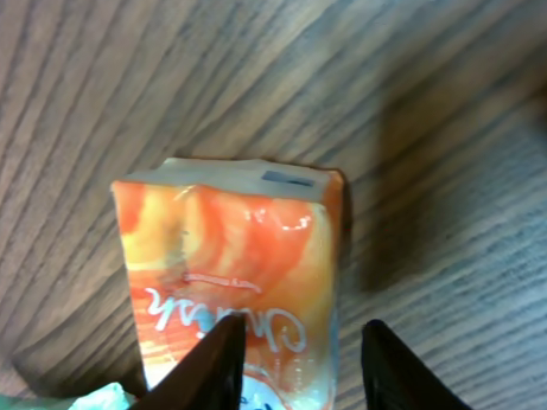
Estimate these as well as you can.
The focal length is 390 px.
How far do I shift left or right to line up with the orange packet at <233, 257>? 0.016m left
